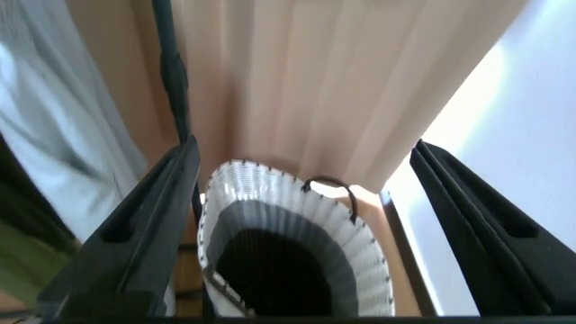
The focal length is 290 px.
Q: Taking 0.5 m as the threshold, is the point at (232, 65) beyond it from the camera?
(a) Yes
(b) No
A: a
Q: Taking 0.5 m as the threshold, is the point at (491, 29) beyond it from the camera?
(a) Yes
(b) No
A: a
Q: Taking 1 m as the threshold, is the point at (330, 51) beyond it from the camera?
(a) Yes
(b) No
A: b
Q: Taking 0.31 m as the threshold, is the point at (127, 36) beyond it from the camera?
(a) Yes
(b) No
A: a
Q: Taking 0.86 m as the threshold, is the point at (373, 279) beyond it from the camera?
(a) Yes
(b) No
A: b
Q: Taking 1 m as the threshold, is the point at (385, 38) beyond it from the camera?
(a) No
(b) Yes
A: a
